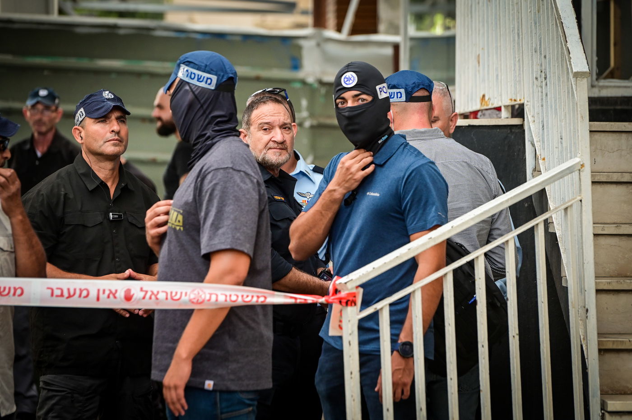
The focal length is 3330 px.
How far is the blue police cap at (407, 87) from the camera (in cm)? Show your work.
Endpoints: (387, 85), (433, 85)
Actual span ≈ 14.9 cm
Apparent span = 433 - 387 = 46 px
Distance from the camera = focal length · actual span / apparent span = 3330 · 14.9 / 46 = 1078.6 cm
